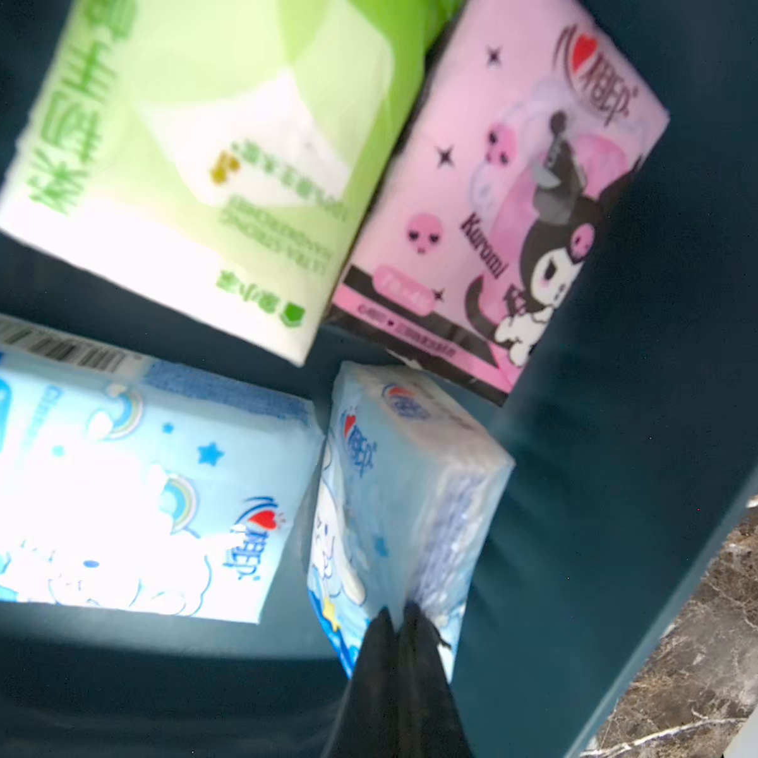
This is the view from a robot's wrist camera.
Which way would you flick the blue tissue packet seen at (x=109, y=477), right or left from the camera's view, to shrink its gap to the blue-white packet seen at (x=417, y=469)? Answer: Right.
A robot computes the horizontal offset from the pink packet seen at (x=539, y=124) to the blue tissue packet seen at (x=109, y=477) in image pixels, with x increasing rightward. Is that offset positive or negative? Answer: Negative.
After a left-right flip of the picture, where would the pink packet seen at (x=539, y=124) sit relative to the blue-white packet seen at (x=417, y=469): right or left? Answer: Left.
